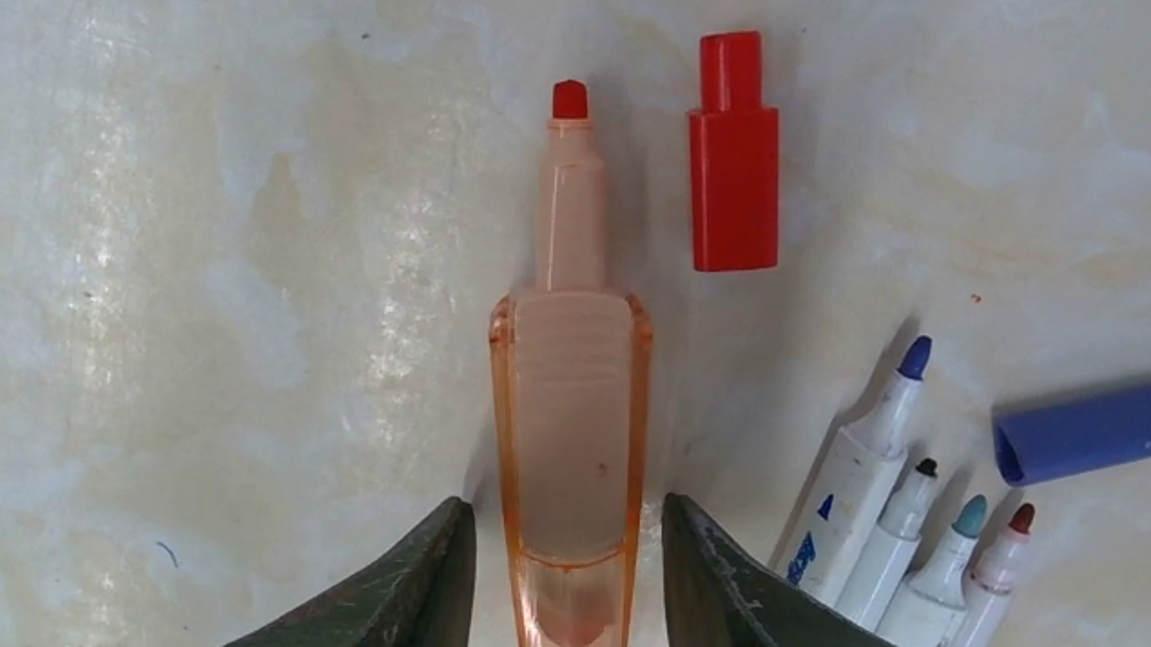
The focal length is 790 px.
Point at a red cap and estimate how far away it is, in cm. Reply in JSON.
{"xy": [735, 125], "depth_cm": 11.4}
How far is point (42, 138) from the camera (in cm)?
13.0
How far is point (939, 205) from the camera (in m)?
0.13
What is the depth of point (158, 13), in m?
0.12
